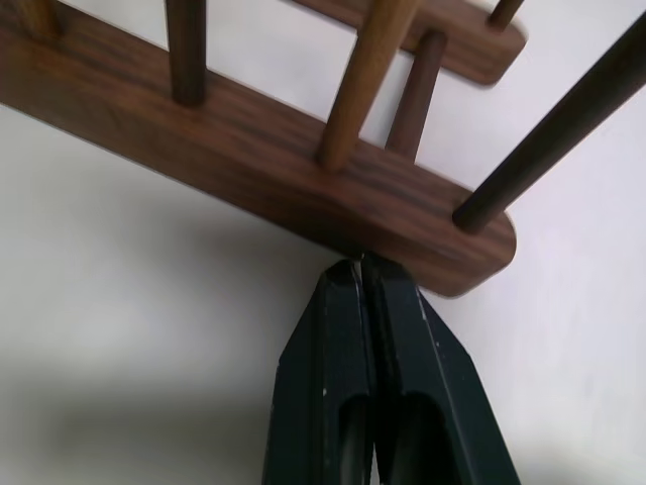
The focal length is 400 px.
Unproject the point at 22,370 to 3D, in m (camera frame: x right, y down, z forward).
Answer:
(-0.059, 0.026, 0.079)

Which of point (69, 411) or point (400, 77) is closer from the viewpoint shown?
point (69, 411)

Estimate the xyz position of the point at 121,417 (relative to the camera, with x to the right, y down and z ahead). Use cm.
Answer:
(-3.9, 3.5, 7.9)

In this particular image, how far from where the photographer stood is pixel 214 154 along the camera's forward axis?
8.8 centimetres

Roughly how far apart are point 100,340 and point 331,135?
65 mm

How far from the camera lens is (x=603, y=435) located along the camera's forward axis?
3.93 inches

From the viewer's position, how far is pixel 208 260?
9.7 centimetres

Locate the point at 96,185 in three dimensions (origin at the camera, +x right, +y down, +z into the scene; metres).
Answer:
(-0.056, -0.014, 0.100)

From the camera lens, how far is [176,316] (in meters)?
0.090

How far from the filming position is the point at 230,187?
9.7cm

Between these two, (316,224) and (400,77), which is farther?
(400,77)

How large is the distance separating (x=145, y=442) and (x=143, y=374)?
1.3 cm

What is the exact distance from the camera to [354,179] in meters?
0.090

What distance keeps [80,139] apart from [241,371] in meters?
0.074

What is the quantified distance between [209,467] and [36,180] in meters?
0.079

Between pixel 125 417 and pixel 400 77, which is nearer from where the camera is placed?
pixel 125 417

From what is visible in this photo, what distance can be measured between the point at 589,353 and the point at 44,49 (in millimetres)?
158

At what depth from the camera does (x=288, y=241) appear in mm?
104

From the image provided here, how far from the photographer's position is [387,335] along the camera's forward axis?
6.4cm

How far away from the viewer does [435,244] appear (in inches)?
3.50

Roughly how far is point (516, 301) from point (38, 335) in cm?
11.9

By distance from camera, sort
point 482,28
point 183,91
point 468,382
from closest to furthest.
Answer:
point 468,382
point 183,91
point 482,28

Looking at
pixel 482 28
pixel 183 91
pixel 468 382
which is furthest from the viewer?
pixel 482 28
